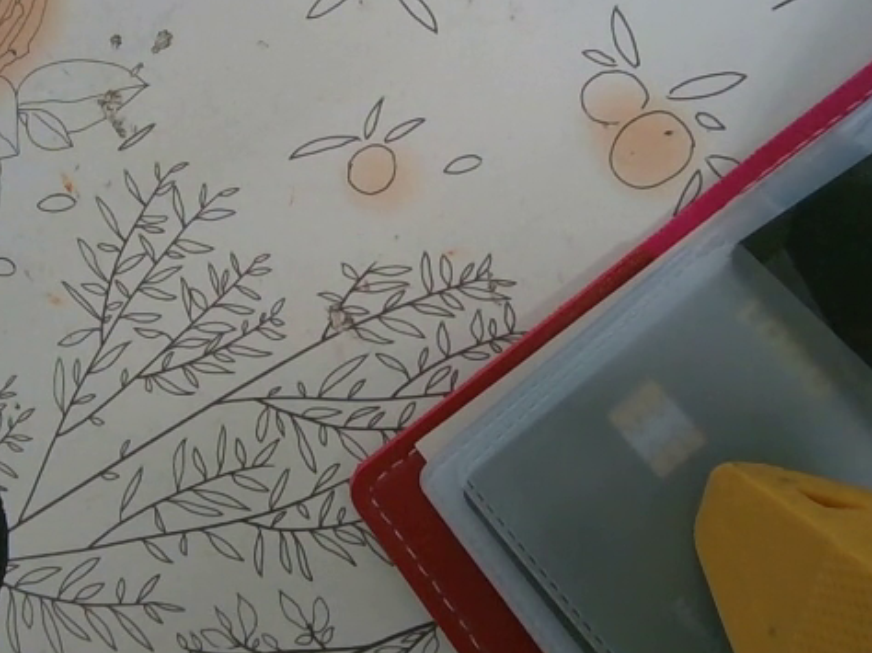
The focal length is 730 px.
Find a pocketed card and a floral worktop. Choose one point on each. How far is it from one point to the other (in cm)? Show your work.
Pocketed card: pixel (655, 429), depth ≈ 9.9 cm
Floral worktop: pixel (214, 70), depth ≈ 12.7 cm
Difference across the image ≈ 8.6 cm
Depth difference = 12.7 − 9.9 = 2.8 cm
Straight-line distance = √(difference across the image² + depth difference²) = √(8.6² + 2.8²) = 9.0 cm
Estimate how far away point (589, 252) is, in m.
0.11
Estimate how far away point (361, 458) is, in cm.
11.4
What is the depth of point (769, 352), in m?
0.10
